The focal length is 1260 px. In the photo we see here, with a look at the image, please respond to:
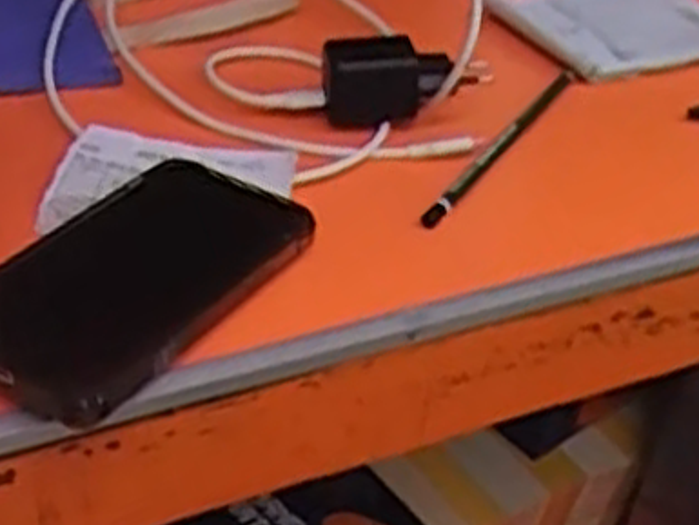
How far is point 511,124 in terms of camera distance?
0.61m

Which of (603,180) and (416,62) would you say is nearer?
(416,62)

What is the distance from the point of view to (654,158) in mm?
719

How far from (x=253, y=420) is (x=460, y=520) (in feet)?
2.10

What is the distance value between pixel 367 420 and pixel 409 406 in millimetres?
19

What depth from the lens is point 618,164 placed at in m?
0.70

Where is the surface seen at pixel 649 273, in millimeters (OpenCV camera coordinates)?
(124, 5, 538)

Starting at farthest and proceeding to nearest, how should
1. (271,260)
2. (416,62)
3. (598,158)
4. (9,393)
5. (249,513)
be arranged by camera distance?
(249,513) > (598,158) > (416,62) > (271,260) > (9,393)

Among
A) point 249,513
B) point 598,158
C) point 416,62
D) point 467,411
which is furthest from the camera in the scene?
point 249,513

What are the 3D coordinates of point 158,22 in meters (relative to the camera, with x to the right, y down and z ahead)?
(-0.099, -0.124, 0.651)

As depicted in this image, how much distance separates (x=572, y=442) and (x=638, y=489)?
7.2 centimetres

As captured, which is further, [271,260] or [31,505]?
[271,260]

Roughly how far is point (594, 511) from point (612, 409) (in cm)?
9.9

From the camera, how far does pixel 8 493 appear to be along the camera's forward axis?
425mm

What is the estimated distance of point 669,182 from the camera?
2.414ft

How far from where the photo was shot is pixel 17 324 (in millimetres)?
491

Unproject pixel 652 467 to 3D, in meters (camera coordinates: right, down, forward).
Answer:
(0.274, 0.187, 1.167)

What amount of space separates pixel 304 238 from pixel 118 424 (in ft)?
0.37

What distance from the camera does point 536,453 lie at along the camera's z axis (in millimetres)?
1181

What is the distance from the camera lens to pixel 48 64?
610 mm

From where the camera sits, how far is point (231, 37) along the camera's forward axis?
0.67 metres

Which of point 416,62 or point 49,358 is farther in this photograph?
point 416,62

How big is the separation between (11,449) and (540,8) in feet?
1.46
